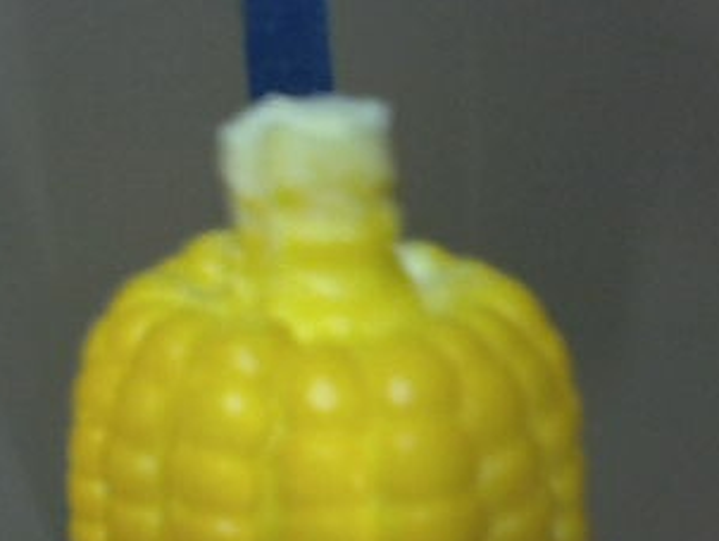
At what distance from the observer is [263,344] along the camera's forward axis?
10.3 cm

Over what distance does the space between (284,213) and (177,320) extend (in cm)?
1.5

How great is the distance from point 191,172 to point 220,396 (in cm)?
4.9

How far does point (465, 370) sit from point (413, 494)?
13 mm

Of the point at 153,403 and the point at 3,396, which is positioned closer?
the point at 153,403

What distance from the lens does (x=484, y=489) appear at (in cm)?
10.2

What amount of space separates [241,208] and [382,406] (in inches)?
1.08

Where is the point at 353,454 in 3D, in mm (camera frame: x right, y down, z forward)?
(-1, 16, 97)

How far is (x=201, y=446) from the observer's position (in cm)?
9.9

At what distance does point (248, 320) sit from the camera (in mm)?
105

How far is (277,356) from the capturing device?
102 millimetres

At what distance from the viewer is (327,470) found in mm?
97

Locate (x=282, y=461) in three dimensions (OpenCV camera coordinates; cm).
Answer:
(-0.7, 1.7, 9.7)

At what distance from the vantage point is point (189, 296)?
0.357 feet

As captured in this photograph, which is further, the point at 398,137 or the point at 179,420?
the point at 398,137

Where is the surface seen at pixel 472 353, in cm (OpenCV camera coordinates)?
(1.0, 0.8, 10.6)

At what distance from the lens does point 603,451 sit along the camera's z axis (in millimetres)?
162

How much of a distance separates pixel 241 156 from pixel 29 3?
0.126 feet

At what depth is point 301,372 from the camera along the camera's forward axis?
0.10 metres

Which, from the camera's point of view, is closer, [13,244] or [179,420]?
[179,420]
